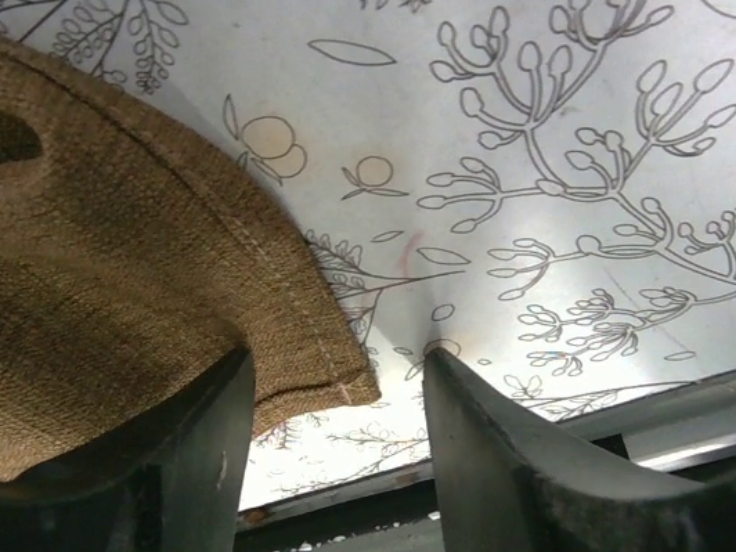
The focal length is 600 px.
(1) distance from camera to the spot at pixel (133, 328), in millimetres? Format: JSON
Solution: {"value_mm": 125}
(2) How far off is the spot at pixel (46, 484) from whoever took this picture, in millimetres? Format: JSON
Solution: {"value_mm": 66}
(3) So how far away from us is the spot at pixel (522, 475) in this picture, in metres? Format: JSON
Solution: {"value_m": 0.073}
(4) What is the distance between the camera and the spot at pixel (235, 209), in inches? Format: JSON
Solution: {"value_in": 4.4}
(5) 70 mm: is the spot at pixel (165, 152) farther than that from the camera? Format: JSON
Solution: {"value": true}
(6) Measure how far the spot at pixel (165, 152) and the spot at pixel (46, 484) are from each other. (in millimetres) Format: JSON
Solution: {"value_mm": 58}
